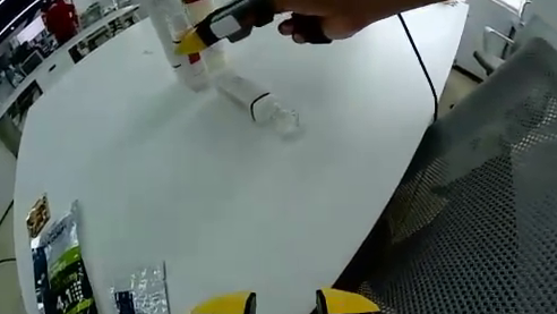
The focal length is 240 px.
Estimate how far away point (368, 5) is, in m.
0.164
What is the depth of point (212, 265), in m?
0.171
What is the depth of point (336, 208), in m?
0.190
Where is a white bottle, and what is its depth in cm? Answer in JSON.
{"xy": [263, 105], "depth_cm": 23.4}
